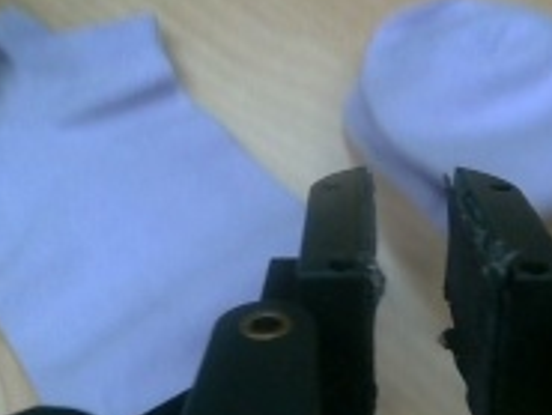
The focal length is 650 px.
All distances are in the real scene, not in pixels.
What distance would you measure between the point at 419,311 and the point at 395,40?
0.08m

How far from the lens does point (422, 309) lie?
0.558 feet

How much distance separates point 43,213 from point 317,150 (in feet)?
0.27

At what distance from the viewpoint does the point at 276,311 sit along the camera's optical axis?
0.242 ft

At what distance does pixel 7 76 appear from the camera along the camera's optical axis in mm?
218

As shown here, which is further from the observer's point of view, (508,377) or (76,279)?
(76,279)

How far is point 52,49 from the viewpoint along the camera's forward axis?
218 mm

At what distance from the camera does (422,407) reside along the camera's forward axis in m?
0.16

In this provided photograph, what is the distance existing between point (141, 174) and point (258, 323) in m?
0.13

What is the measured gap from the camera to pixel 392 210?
0.18 m

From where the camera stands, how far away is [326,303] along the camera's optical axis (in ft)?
0.24

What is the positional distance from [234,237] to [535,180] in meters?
0.08

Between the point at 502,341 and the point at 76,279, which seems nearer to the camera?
the point at 502,341

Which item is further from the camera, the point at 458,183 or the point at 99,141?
the point at 99,141

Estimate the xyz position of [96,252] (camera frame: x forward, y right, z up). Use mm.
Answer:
(186, -49, -12)

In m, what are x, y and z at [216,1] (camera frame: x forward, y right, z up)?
(0.232, -0.021, 0.073)

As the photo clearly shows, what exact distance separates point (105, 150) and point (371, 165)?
8.0cm

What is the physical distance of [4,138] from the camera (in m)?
0.21

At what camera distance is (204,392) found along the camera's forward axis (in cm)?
6.2

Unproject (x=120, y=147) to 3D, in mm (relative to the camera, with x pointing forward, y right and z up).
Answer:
(202, -46, 18)

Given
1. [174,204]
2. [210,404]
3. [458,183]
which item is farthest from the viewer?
[174,204]

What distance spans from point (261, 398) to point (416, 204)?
0.13 metres

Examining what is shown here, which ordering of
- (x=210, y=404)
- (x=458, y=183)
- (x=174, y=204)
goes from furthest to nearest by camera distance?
1. (x=174, y=204)
2. (x=458, y=183)
3. (x=210, y=404)
